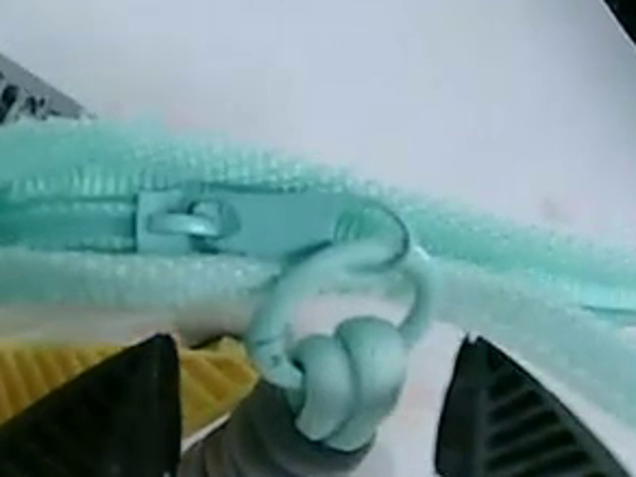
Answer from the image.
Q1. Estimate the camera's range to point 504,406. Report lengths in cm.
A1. It's roughly 11.9 cm from the lens.

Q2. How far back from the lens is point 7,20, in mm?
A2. Somewhere near 351 mm.

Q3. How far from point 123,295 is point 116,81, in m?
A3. Close to 0.247 m.

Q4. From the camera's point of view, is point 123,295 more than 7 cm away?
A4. yes

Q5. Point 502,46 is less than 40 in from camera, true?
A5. yes

